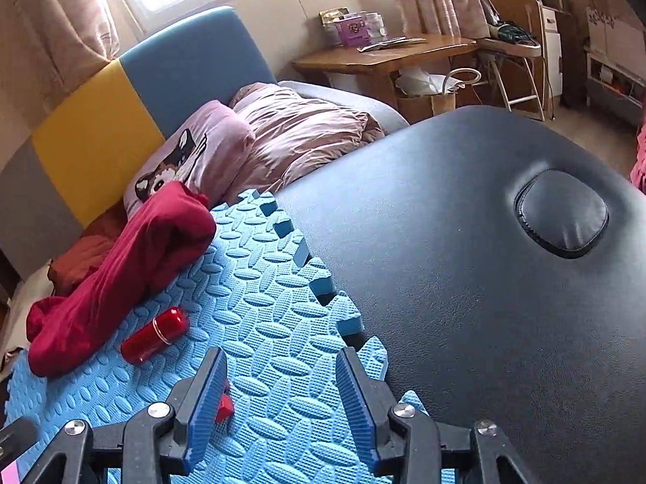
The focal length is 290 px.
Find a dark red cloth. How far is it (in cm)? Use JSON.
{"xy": [171, 230], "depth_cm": 25.9}
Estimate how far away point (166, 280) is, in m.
0.294
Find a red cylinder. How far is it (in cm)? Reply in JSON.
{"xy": [150, 339], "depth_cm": 23.4}
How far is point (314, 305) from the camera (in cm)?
22.3
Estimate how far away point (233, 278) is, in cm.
27.5
